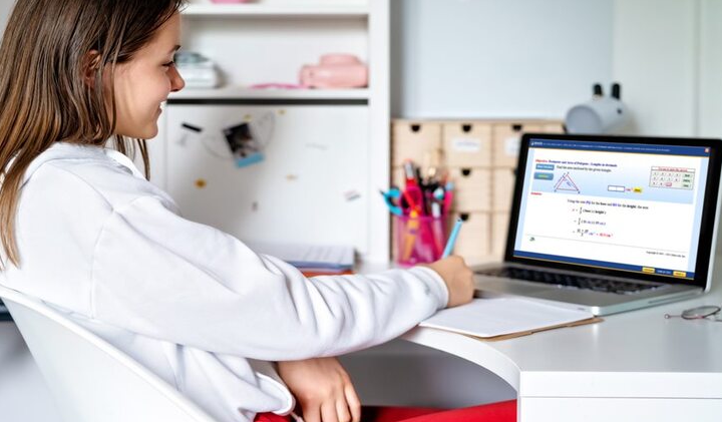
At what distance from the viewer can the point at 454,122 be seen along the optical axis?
6.56ft

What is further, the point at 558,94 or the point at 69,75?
the point at 558,94

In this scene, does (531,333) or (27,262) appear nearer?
(27,262)

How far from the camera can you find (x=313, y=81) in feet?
6.51

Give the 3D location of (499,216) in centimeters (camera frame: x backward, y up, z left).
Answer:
(-202, -1, -31)

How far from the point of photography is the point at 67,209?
984 mm

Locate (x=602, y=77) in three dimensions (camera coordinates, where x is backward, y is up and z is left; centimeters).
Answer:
(-214, 31, -57)

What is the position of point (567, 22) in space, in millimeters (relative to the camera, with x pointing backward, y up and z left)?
(-2130, 443, -484)

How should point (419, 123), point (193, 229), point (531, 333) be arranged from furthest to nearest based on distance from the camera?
point (419, 123) > point (531, 333) > point (193, 229)

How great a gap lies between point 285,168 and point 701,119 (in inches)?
38.8

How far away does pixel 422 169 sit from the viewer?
6.56 feet

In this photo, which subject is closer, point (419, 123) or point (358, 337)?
point (358, 337)

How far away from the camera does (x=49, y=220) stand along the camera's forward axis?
0.99 metres

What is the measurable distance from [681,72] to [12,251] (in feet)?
5.44

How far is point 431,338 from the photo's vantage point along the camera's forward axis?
1.24m

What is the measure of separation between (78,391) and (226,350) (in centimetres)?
17

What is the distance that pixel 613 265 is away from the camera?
1.53 meters

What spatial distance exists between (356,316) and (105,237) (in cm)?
33

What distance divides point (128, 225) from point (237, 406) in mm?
252

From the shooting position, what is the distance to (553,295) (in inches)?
56.9

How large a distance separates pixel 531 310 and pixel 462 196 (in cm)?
68

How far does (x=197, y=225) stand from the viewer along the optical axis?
1.01 m

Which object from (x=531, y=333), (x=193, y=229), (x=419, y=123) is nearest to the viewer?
(x=193, y=229)
